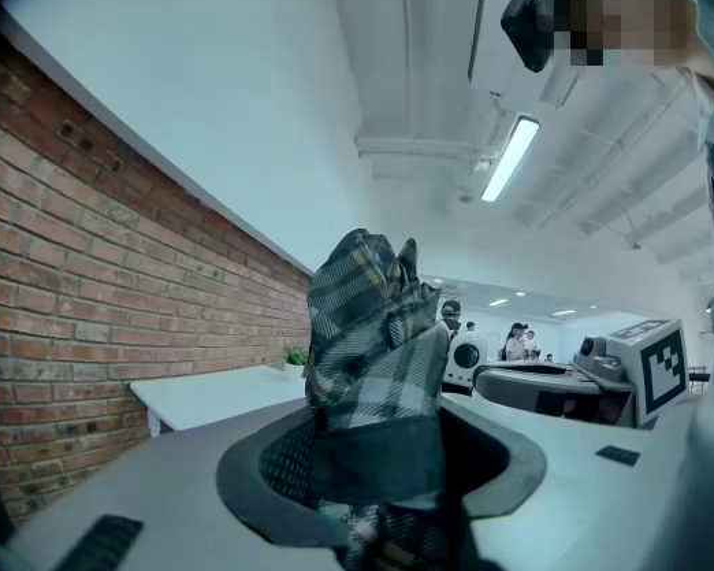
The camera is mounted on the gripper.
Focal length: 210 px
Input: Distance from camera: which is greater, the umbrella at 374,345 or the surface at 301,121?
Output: The surface at 301,121, I'd say.
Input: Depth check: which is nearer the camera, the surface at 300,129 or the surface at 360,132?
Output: The surface at 300,129 is the nearer one.
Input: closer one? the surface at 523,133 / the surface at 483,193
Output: That would be the surface at 523,133.
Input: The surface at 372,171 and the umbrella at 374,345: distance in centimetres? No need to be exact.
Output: roughly 310 centimeters
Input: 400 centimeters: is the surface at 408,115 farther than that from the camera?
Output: No.
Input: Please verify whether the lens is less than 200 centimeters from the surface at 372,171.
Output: No.
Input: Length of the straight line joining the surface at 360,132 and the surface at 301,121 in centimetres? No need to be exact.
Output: roughly 121 centimeters
